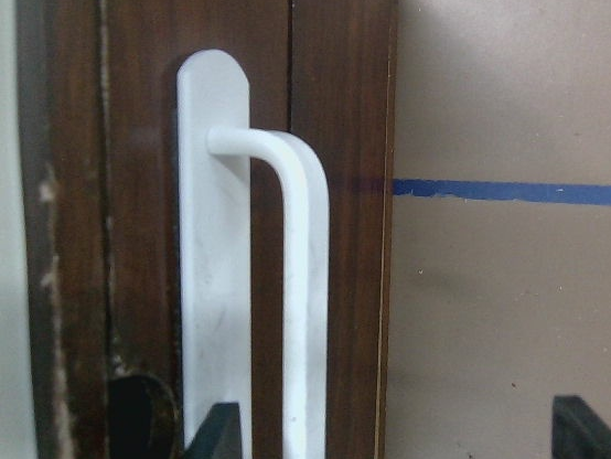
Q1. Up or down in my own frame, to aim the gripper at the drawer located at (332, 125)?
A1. up

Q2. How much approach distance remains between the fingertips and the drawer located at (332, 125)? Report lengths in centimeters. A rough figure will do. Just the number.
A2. 7

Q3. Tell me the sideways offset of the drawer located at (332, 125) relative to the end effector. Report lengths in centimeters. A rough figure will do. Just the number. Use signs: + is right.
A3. -2

